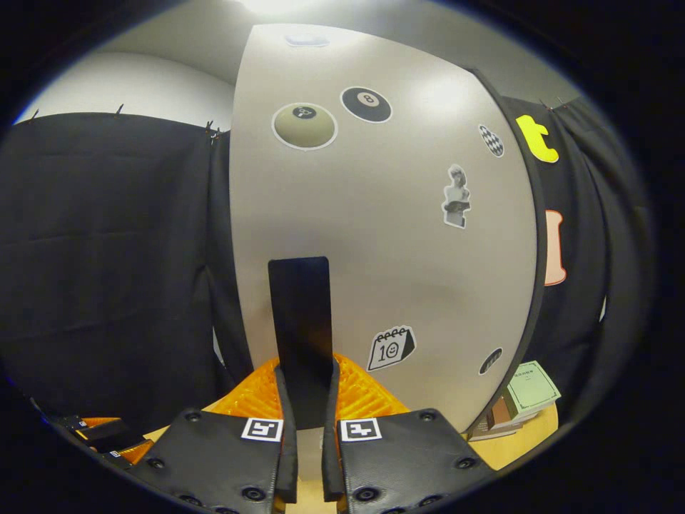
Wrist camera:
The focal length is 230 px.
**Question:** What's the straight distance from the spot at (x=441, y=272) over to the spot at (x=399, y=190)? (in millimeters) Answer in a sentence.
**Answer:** A straight line from the spot at (x=441, y=272) to the spot at (x=399, y=190) would be 90 millimetres long.

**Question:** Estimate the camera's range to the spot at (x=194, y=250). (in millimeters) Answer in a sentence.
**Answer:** The spot at (x=194, y=250) sits 524 millimetres from the camera.

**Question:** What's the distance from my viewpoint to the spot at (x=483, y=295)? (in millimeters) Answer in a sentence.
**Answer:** Looking through the camera, the spot at (x=483, y=295) is about 231 millimetres away.

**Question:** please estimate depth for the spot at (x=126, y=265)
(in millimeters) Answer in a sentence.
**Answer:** The picture puts the spot at (x=126, y=265) at a depth of 362 millimetres.

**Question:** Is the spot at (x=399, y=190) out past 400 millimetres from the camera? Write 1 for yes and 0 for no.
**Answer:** 0

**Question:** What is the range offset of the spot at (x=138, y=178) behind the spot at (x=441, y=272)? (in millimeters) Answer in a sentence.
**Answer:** Along the viewing axis, the spot at (x=138, y=178) lies beyond the spot at (x=441, y=272) by 182 millimetres.

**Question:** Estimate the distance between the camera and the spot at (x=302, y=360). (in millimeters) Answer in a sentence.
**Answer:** Measured from the camera, the spot at (x=302, y=360) is 107 millimetres away.

